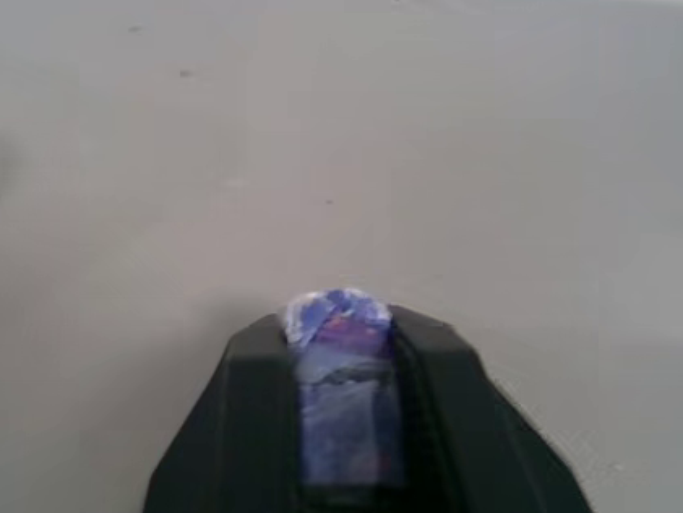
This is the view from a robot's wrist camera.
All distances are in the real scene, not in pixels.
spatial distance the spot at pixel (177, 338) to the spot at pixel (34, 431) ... 1.1 inches
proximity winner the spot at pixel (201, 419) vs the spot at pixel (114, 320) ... the spot at pixel (201, 419)
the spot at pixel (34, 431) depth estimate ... 3.5 inches
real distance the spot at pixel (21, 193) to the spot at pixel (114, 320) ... 1.7 inches
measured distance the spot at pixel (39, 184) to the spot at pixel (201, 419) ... 3.4 inches
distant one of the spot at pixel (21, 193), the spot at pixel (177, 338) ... the spot at pixel (21, 193)
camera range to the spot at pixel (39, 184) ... 5.1 inches
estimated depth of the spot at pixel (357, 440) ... 3.0 inches
